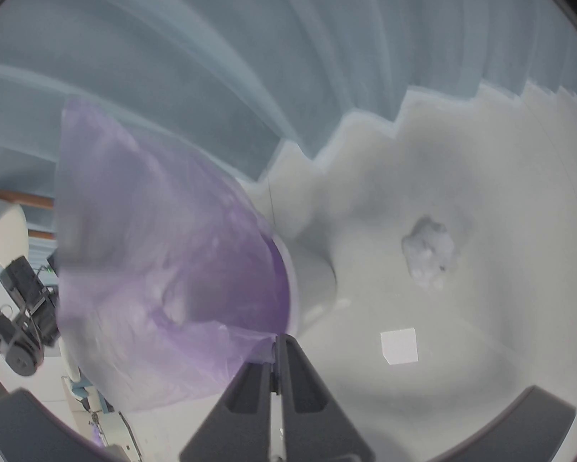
Query: Along the viewing direction, how far away is the spot at 371,273? I need it in centimeters. Return JSON.
Result: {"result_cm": 35.3}
Query: Along the viewing direction, how far away is the spot at 380,389? I need it in centimeters. Return JSON.
Result: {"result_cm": 28.3}
Query: Along the viewing direction, how far away is the spot at 413,374? I need it in centimeters. Return JSON.
Result: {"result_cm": 26.2}
Query: Along the viewing direction, how far away is the spot at 223,136? I need it in centimeters. Return JSON.
Result: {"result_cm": 37.7}
Query: Along the viewing direction, how far away is the spot at 172,130? I need it in centimeters. Return JSON.
Result: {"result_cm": 29.1}
Query: Along the viewing direction, how far away is the spot at 338,330? I need it in centimeters. Return JSON.
Result: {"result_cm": 35.9}
